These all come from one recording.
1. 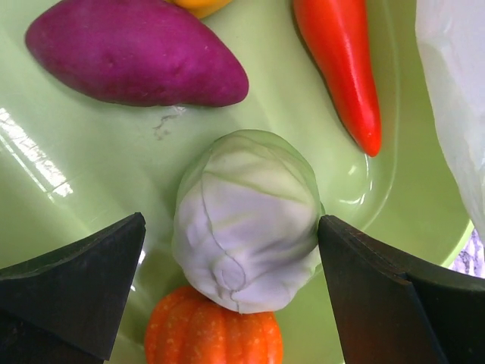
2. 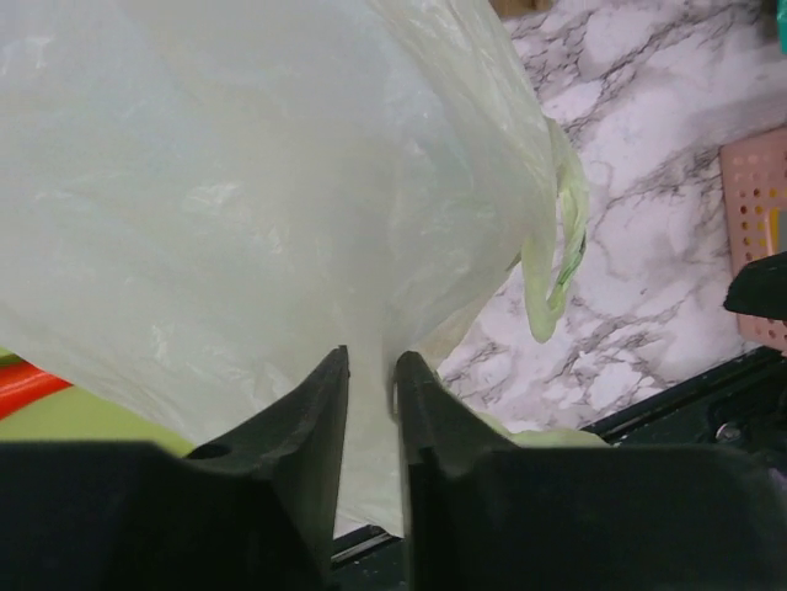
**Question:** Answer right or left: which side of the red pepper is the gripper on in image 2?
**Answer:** right

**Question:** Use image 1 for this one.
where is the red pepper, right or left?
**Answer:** right

